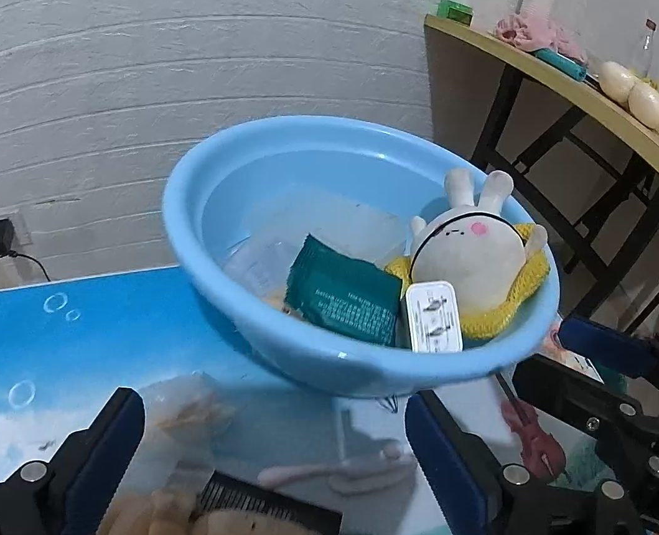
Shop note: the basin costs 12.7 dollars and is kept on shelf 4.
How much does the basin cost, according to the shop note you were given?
The basin costs 12.7 dollars.
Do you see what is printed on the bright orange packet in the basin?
The packet in the basin is dark green rather than orange, and it has small pale lettering on it.
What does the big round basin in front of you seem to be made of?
It seems to be made of smooth plastic.
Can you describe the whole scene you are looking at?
I see a light blue basin holding a white bunny plush, a dark green packet, a small white item with printed drawings and some clear plastic, above a surface with a blue printed picture. Behind it are a pale textured wall and a wooden-topped table with black legs, with a few things on it. Black gripper parts show along the bottom and right edges.
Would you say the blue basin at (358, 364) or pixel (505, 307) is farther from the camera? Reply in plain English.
Pixel (505, 307), I'd say.
